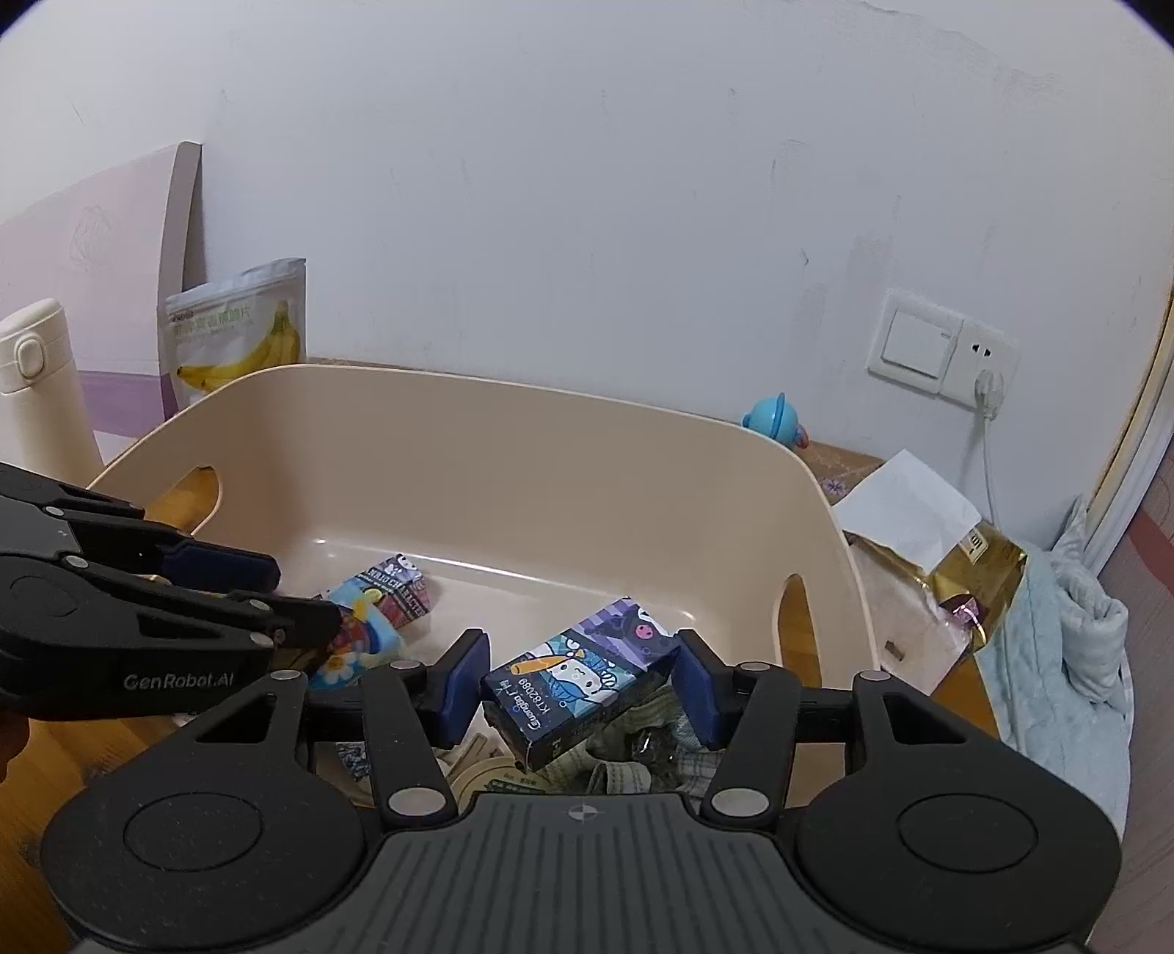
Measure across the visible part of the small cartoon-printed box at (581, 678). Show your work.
True size ≈ 2.4 cm
Edges: (554, 637), (609, 720)
Size in the image = sqrt((609 - 554)^2 + (720 - 637)^2) = 100 px
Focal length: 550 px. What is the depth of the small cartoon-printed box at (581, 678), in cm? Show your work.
Distance = focal length * true size / size in the image = 550 * 2.4 / 100 = 13.2 cm
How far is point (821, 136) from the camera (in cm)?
36.3
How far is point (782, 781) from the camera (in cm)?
6.2
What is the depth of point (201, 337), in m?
0.32
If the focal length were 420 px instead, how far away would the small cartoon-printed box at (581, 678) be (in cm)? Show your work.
Distance = focal length * true size / size in the image = 420 * 2.4 / 100 = 10.1 cm
